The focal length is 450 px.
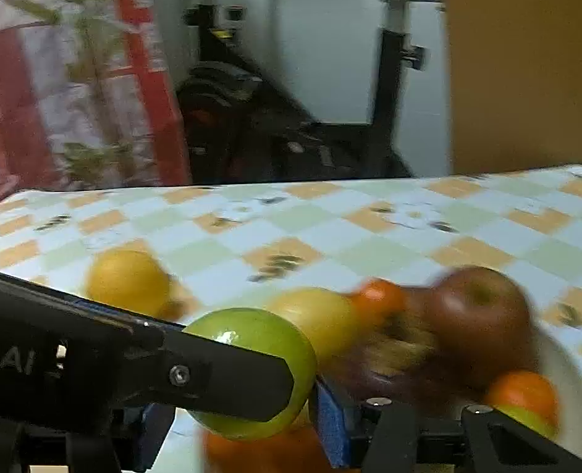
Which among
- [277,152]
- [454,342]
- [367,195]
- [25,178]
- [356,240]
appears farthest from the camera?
[277,152]

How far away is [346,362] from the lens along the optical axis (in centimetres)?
20.1

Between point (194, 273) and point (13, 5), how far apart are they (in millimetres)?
929

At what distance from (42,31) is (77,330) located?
1157 mm

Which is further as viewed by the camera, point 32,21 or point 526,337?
point 32,21

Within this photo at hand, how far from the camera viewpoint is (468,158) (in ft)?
2.02

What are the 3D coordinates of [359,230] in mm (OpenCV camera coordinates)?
(63, -6, 421)

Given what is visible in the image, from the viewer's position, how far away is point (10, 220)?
1.894 ft

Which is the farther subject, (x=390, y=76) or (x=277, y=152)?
(x=277, y=152)

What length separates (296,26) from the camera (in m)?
1.37

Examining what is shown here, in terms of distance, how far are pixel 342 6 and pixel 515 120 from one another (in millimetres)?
876

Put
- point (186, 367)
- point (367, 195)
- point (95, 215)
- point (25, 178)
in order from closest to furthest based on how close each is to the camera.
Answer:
1. point (186, 367)
2. point (367, 195)
3. point (95, 215)
4. point (25, 178)

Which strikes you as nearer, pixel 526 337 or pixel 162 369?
pixel 162 369

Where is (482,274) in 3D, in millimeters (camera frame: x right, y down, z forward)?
(102, 19, 231)

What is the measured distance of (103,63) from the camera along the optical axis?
1081mm

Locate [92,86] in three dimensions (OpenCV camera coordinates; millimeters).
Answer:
(-501, -399, 1074)

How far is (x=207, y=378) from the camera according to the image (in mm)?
87

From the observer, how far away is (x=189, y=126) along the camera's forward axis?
4.596 ft

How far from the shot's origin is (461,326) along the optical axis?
0.691ft

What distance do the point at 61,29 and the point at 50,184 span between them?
0.40 meters

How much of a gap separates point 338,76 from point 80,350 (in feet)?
4.62

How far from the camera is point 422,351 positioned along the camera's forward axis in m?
0.18

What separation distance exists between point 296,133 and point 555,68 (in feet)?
1.89
